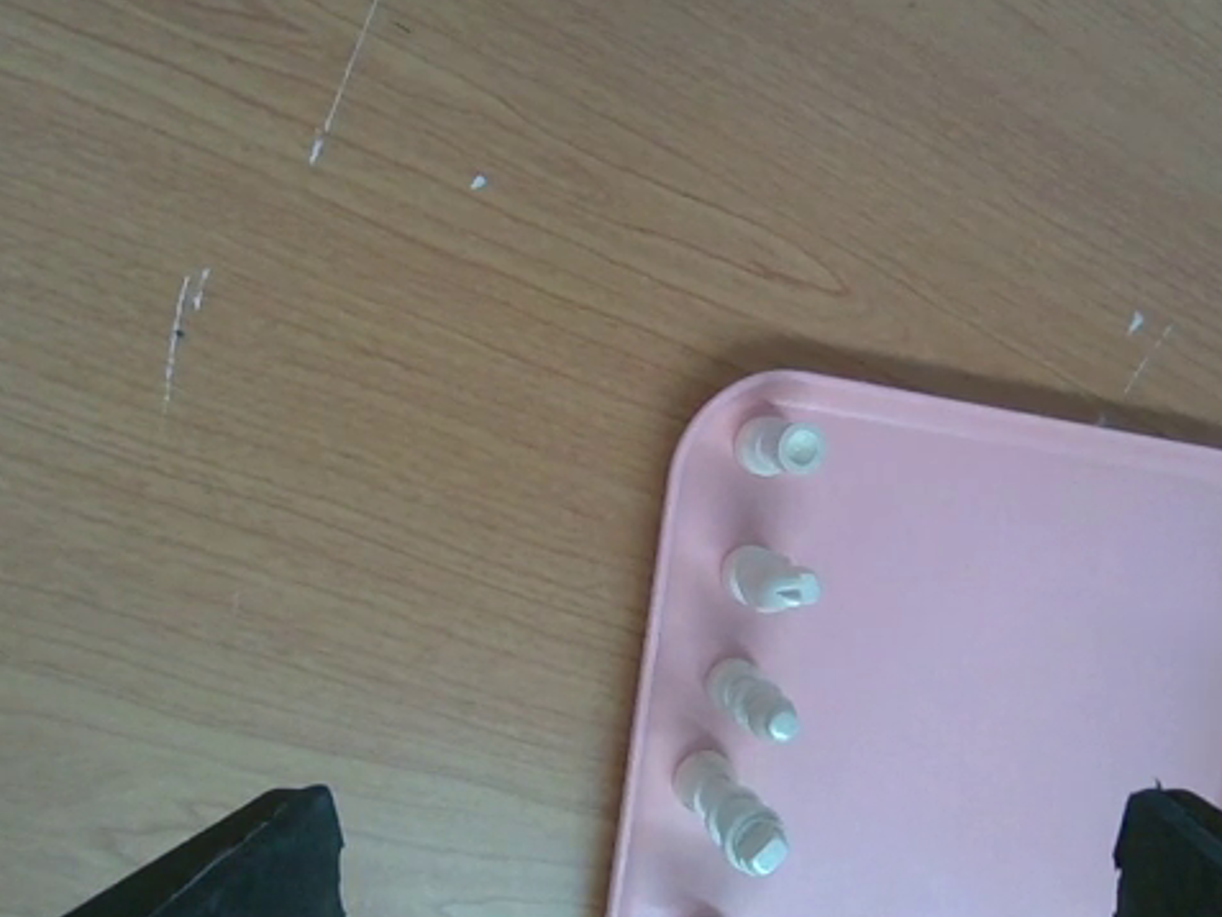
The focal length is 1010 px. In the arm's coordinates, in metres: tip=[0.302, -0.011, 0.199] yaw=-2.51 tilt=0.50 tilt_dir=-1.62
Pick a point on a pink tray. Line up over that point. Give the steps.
Pink tray: at (1043, 631)
Spot straight below the gripper: (507, 587)
Gap right in the picture ≈ 0.169 m
Gap up in the picture ≈ -0.022 m
Picture right, in the arm's axes = (cos(yaw), sin(yaw)) = (cos(-2.51), sin(-2.51)) = (-0.807, -0.590)
Picture up, in the arm's axes = (-sin(yaw), cos(yaw)) = (0.590, -0.807)
Move = gap right × picture right + gap up × picture up = 0.169 × (-0.807, -0.590) + (-0.022) × (0.590, -0.807) = (-0.149, -0.082) m
Target = tip + move = (0.302, -0.011) + (-0.149, -0.082) = (0.153, -0.093) m
Length of the move = √((-0.149)² + (-0.082)²) = 0.170 m
Lined up before moving (within 0.02 m)? 0.170 ≥ 0.02, so no
